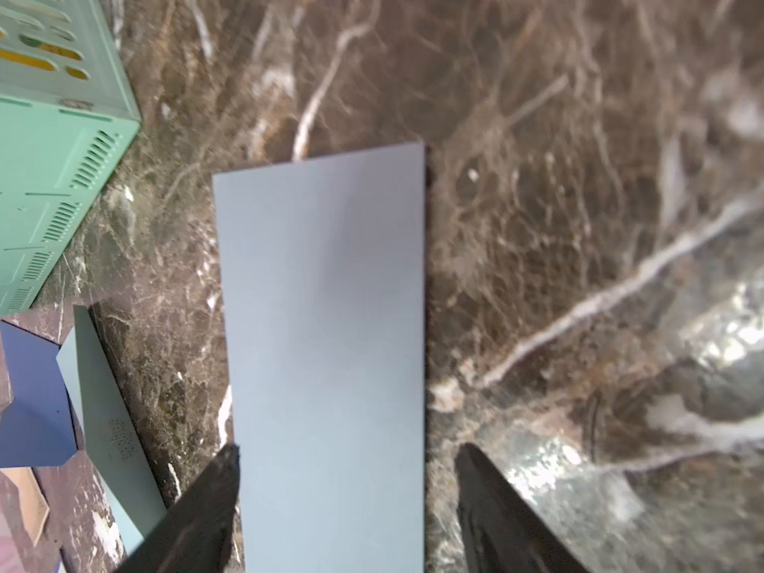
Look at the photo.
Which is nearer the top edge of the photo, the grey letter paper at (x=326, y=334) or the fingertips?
the grey letter paper at (x=326, y=334)
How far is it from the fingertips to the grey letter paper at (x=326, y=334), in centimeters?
6 centimeters
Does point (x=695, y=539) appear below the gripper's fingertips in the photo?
yes
